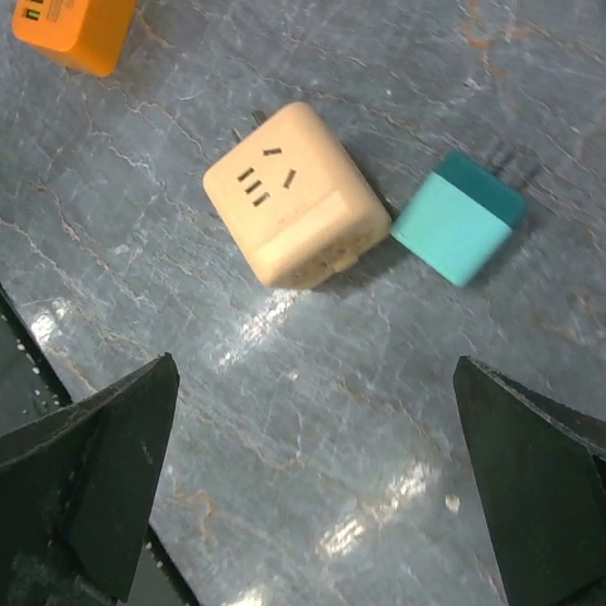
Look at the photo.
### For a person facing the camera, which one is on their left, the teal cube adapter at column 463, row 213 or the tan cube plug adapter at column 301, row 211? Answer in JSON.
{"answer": "the teal cube adapter"}

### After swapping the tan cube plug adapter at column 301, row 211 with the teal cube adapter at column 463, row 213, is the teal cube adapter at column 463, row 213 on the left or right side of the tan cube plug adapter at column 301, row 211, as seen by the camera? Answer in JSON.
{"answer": "left"}

